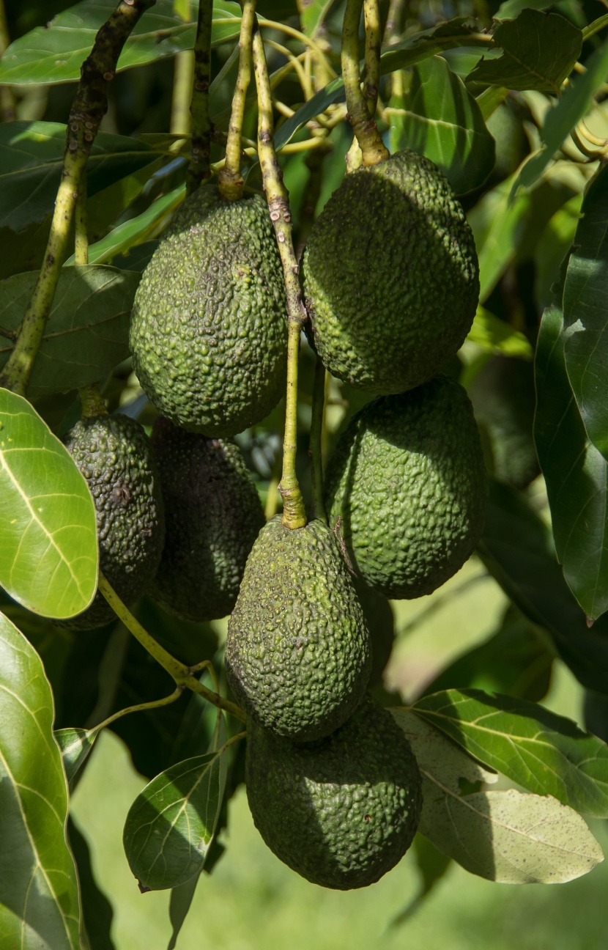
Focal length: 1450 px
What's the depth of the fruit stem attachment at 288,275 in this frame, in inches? It's 24.2 inches away.
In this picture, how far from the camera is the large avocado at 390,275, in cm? Approximately 58.7 centimeters.
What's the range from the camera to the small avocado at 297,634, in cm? The depth is 58.3 centimeters.
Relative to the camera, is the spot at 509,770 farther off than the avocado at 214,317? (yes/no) Yes
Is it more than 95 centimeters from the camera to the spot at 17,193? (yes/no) No
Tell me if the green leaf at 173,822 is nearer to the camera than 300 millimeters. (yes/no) No
